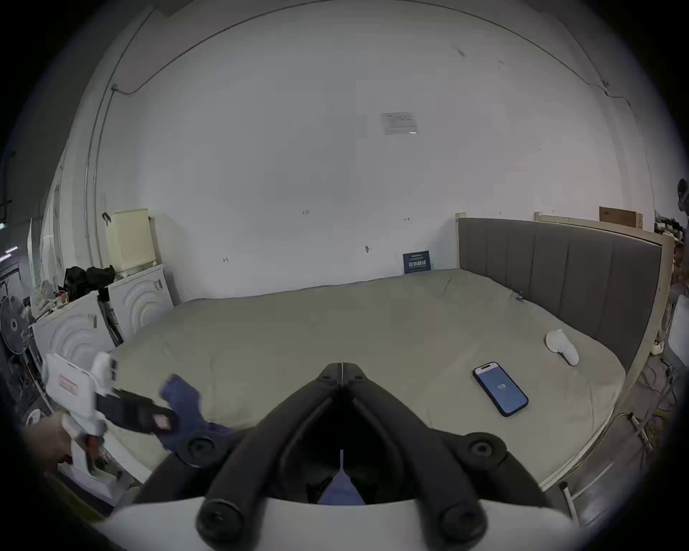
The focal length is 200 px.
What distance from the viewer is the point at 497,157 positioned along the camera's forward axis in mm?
1060

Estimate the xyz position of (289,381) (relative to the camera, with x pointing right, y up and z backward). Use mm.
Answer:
(-143, -271, -467)

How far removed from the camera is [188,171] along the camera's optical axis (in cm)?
113.1

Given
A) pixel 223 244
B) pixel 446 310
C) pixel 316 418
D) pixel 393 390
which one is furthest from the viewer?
pixel 223 244

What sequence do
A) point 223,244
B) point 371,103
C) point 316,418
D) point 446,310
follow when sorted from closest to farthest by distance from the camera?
1. point 316,418
2. point 446,310
3. point 371,103
4. point 223,244

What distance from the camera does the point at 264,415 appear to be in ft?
1.177

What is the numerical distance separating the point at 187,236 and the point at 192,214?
181mm

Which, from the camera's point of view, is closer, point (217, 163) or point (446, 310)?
point (446, 310)

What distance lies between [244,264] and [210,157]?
0.856m

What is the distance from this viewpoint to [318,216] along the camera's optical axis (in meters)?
1.224

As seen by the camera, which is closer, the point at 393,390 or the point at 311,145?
the point at 393,390

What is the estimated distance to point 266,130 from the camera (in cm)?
107.2

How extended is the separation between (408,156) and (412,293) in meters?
0.872

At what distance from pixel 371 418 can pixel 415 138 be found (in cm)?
145.2

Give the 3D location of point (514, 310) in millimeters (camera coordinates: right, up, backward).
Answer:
(574, -117, -530)

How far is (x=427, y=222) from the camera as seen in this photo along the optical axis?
1.214 meters

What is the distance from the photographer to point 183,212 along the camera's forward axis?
3.996 ft

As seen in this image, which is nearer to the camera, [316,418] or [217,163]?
[316,418]

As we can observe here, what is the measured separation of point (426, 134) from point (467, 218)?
62.6cm

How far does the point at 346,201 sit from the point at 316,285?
570mm

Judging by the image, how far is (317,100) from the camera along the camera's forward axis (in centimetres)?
101.5

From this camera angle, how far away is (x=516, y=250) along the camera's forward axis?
0.613 metres

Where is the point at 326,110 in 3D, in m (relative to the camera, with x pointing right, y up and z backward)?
(-0.117, 1.071, -1.037)
